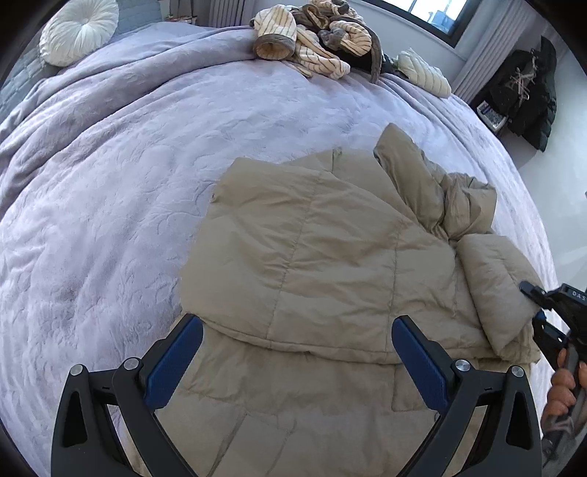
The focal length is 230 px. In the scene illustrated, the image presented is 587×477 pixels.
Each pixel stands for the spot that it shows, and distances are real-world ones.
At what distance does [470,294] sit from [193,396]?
0.302 metres

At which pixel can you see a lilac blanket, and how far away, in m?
[109, 183], 0.218 m

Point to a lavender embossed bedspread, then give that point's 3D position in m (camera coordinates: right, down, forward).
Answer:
(109, 219), at (-0.221, -0.033, 0.199)

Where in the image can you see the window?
(436, 14)

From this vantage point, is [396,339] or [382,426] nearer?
[396,339]

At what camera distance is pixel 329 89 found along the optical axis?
0.426 meters

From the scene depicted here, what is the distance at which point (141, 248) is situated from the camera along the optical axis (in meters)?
0.193

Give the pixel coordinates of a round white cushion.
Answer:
(79,31)

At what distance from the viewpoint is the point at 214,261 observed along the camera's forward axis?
175mm

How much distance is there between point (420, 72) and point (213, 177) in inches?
36.30

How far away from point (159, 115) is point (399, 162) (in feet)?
1.263

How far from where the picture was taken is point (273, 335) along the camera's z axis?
0.524 feet

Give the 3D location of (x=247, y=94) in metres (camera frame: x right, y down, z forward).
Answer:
(-0.096, -0.298, 0.359)

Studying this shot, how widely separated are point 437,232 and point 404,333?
225mm

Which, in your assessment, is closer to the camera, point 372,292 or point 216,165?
point 372,292

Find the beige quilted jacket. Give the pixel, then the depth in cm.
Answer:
(330, 250), 19.1 cm

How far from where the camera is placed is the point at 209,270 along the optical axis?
0.562ft

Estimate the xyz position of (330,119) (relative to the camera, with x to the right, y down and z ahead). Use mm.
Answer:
(59, -231, 357)

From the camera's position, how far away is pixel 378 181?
0.236 meters

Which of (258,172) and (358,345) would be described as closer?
(358,345)

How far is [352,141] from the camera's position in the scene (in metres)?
0.334

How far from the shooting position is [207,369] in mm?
146
